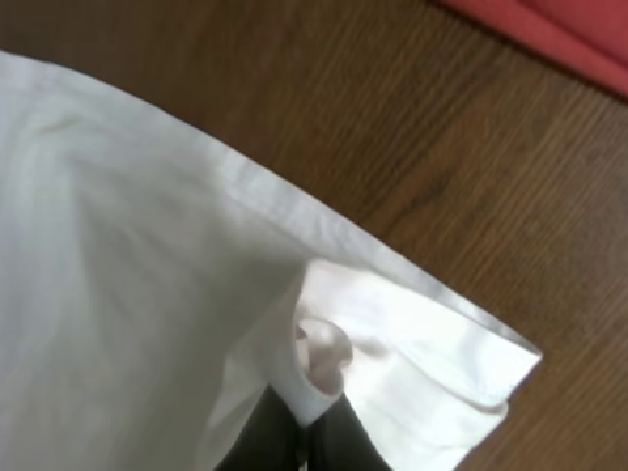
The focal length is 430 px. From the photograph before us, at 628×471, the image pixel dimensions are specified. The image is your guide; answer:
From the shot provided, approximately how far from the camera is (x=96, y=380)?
0.756ft

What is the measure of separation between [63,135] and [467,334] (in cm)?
22.5

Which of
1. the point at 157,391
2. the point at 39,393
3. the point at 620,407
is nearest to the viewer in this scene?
the point at 620,407

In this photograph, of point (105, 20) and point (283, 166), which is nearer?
point (283, 166)

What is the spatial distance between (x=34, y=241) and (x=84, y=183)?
5.4 centimetres

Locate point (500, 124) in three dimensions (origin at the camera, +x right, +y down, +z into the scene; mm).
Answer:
(68, -40, 156)

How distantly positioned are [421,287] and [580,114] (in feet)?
0.27

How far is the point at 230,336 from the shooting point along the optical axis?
0.20 metres

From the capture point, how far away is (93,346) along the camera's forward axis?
0.754 feet

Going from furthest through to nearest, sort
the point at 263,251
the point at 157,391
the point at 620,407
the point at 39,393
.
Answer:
the point at 39,393
the point at 157,391
the point at 263,251
the point at 620,407

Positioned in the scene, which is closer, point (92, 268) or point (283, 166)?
point (283, 166)

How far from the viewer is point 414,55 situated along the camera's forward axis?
6.49 inches

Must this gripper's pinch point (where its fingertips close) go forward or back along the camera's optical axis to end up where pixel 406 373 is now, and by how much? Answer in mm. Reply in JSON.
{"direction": "forward", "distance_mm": 74}

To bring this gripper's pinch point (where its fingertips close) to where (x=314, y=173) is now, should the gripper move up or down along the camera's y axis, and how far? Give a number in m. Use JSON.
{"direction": "up", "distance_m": 0.061}

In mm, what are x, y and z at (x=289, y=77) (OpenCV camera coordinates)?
(-11, -69, 184)

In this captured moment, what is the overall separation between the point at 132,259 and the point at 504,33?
192mm

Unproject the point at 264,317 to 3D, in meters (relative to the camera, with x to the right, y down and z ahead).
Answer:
(-0.022, 0.037, 0.191)

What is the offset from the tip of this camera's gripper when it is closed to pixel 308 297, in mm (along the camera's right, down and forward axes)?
(0, -8, 84)

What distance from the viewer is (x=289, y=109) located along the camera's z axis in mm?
185

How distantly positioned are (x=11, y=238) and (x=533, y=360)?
28.3 centimetres

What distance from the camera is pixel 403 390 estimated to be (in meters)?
0.17

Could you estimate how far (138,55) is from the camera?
0.21 metres

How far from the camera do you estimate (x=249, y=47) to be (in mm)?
190

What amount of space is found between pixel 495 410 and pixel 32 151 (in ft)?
0.88

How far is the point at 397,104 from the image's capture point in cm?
16.8

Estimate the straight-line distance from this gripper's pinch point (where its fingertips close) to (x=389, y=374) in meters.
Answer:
0.09

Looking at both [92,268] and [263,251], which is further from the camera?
[92,268]
